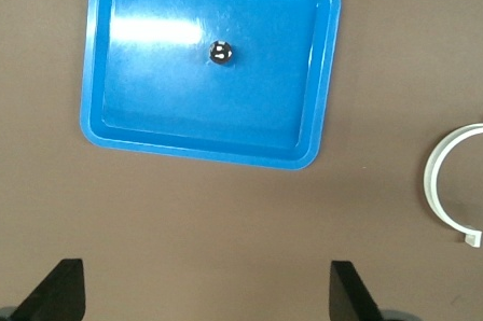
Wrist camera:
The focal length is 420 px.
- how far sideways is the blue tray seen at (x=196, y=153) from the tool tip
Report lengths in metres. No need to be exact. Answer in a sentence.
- The arm's lateral step to align the jaws with the blue tray seen at (x=196, y=153) is 0.04 metres to the left.
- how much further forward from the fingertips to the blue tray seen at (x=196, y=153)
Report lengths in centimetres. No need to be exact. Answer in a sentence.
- The axial distance from the jaws to the blue tray seen at (x=196, y=153) is 42 centimetres.
